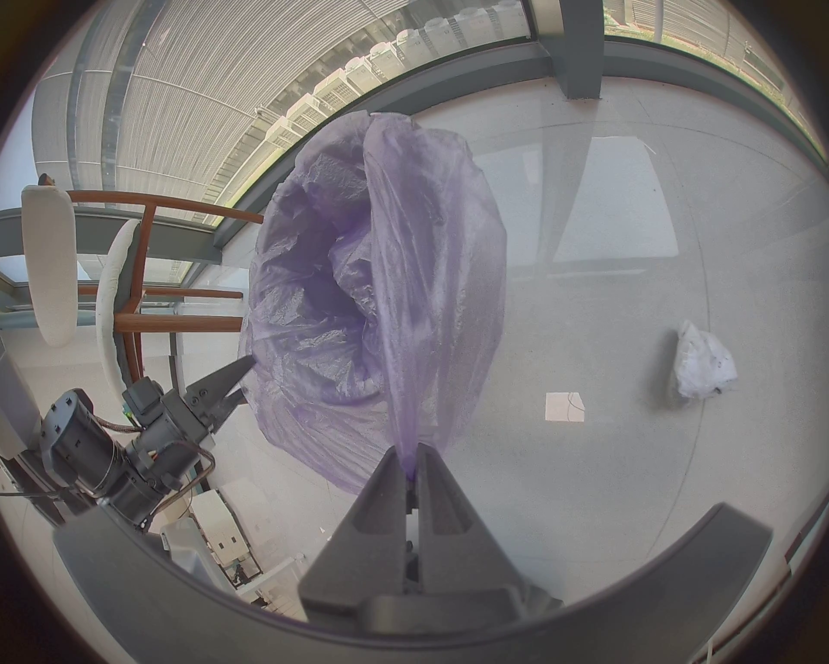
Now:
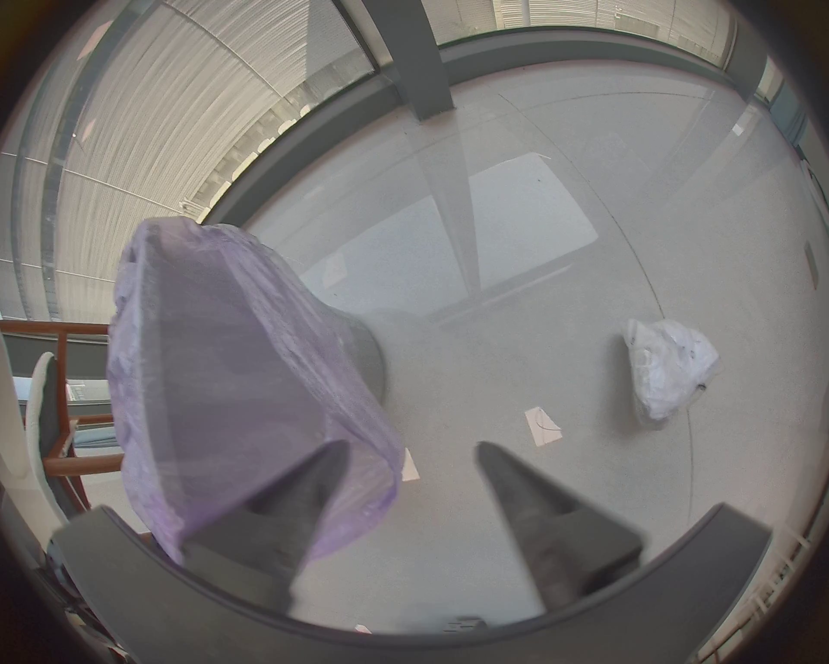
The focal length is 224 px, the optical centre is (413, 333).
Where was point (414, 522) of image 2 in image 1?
[472, 423]
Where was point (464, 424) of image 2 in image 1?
[541, 352]
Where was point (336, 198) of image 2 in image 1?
[474, 141]
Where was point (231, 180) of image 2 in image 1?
[359, 95]
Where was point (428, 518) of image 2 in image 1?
[485, 422]
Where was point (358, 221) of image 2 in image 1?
[494, 168]
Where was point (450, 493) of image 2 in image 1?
[512, 405]
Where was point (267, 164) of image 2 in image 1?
[406, 90]
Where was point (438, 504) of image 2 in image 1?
[499, 412]
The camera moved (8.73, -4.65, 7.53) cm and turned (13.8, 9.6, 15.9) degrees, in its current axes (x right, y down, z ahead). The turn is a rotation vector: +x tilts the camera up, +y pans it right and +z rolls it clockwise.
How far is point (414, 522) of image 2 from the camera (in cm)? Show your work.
Match in image 1: (472, 423)
Lens distortion: too large to triangulate
Depth by eye ≈ 23.9 cm
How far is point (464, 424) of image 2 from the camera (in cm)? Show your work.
Match in image 1: (541, 352)
Lens distortion: too large to triangulate
Depth by eye ≈ 23.7 cm
